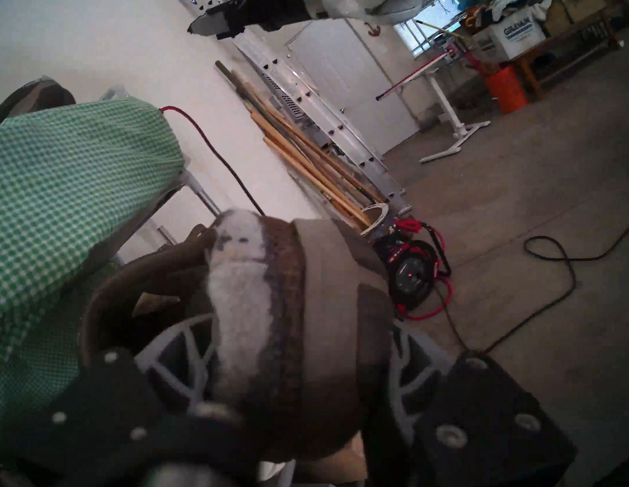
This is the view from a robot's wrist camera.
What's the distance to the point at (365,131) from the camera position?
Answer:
In camera coordinates, the point at (365,131) has a depth of 3.82 metres.
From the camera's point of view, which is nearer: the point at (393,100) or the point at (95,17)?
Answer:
Between the point at (393,100) and the point at (95,17), the one closer to the camera is the point at (95,17).
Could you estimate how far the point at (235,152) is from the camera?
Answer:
The camera depth at the point at (235,152) is 1.23 metres.
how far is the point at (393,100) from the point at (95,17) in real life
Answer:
The direct distance between the point at (95,17) and the point at (393,100) works out to 3.48 metres.
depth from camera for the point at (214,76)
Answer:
Measured from the camera, the point at (214,76) is 1.43 metres away.
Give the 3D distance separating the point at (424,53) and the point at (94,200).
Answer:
The distance separating the point at (424,53) and the point at (94,200) is roughly 4.06 metres.
